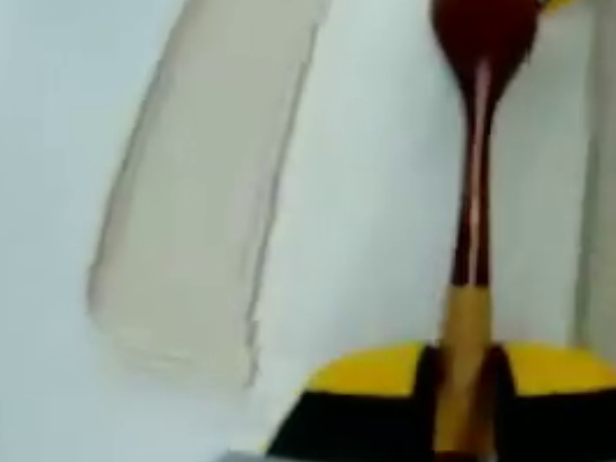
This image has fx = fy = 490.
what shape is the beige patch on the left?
long slanted strip

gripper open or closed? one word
Closed

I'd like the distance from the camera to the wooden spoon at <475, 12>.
approx. 13.6 centimetres

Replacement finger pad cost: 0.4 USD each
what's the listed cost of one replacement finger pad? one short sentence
One replacement finger pad costs 0.4 USD.

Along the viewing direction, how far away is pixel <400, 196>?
approx. 13.9 centimetres

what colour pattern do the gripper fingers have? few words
yellow and black bands

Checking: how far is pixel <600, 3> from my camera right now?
approx. 14.4 centimetres

